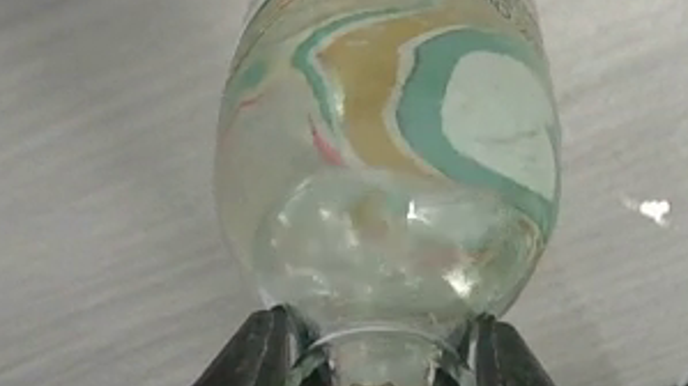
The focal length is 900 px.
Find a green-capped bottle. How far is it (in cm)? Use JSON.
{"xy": [390, 132], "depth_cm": 14.0}
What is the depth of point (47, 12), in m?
0.33
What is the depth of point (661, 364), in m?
0.42
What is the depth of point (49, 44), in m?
0.34
